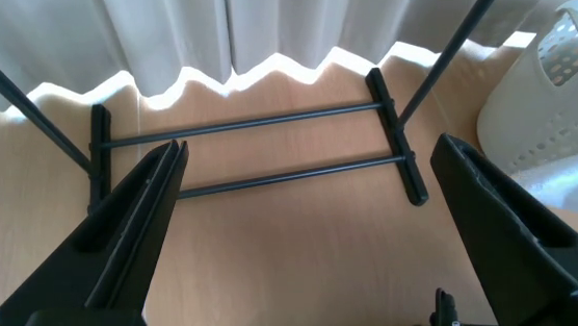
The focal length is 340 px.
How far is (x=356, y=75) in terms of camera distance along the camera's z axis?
1.00 m

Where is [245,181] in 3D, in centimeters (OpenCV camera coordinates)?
(-10.6, 4.5, 82.6)

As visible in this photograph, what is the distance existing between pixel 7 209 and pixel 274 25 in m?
0.77

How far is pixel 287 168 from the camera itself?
2.823 ft

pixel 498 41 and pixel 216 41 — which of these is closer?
pixel 216 41

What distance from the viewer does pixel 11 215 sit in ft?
2.52

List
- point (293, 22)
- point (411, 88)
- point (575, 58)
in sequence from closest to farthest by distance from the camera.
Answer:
point (575, 58), point (293, 22), point (411, 88)

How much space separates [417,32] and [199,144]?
0.69m

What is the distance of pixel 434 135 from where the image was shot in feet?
3.04

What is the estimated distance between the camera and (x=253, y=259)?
2.493 feet

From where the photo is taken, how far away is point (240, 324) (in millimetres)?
703

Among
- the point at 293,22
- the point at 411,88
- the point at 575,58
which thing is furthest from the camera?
the point at 411,88

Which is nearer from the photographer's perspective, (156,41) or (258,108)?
(156,41)

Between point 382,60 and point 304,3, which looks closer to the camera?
point 304,3

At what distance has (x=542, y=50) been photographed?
0.70m

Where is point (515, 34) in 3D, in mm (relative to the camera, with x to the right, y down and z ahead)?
(681, -386, 1024)

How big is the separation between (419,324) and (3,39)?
1.08 m

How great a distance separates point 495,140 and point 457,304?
1.347 ft

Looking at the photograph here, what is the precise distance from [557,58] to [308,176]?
0.57 metres

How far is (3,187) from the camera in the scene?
0.79 meters

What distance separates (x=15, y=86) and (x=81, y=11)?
0.25m

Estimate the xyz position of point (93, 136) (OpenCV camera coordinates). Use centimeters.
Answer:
(-48.6, -6.5, 82.7)

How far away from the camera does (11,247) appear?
737 millimetres
